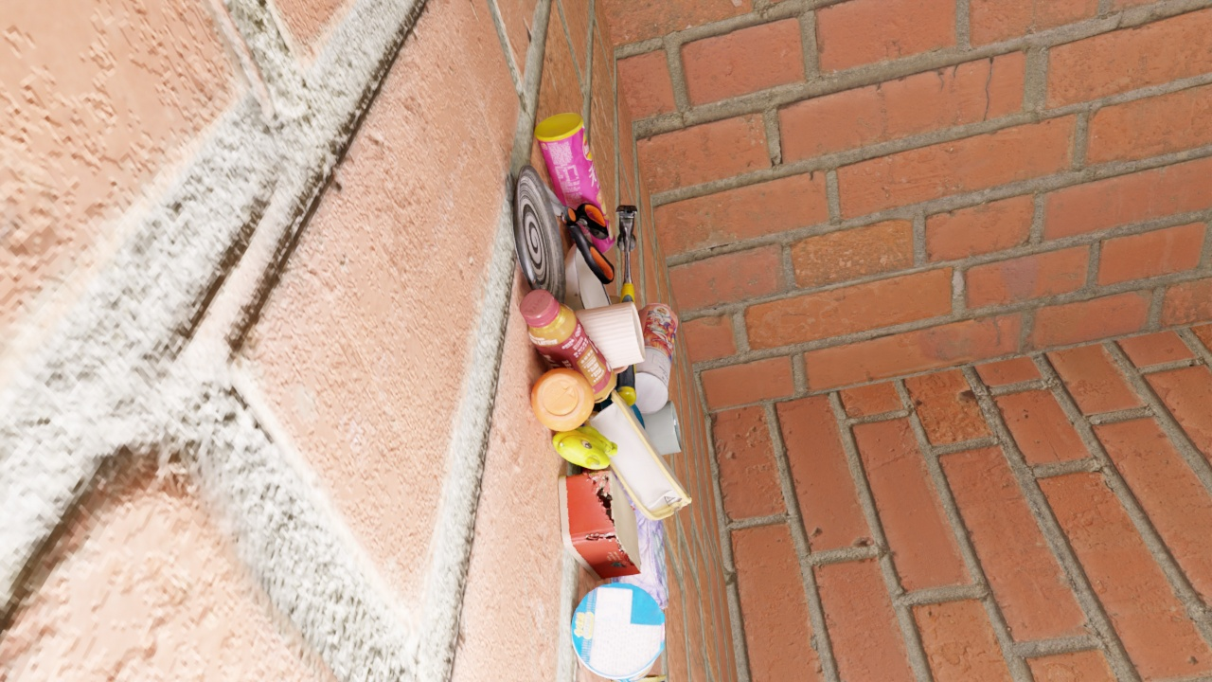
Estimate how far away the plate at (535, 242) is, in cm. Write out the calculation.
Opposite edges: (527, 164), (546, 290)
Physical size across the view ≈ 15.2 cm
Size in the image = sqrt((546 - 527)^2 + (290 - 164)^2) = 127 px
Focal length ≈ 870 px
Depth = focal length * physical size / size in the image = 870 * 15.2 / 127 = 104.1 cm
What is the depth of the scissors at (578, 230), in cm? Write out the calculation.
Opposite edges: (546, 187), (607, 284)
Physical size across the view ≈ 15.7 cm
Size in the image = sqrt((607 - 546)^2 + (284 - 187)^2) = 115 px
Depth = focal length * physical size / size in the image = 870 * 15.7 / 115 = 118.8 cm
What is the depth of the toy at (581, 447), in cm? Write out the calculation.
Opposite edges: (554, 434), (610, 464)
Physical size across the view ≈ 7.2 cm
Size in the image = sqrt((610 - 554)^2 + (464 - 434)^2) = 64 px
Depth = focal length * physical size / size in the image = 870 * 7.2 / 64 = 97.9 cm
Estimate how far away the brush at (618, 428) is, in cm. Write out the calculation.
Opposite edges: (612, 391), (651, 465)
Physical size across the view ≈ 11.9 cm
Size in the image = sqrt((651 - 612)^2 + (465 - 391)^2) = 84 px
Depth = focal length * physical size / size in the image = 870 * 11.9 / 84 = 123.2 cm
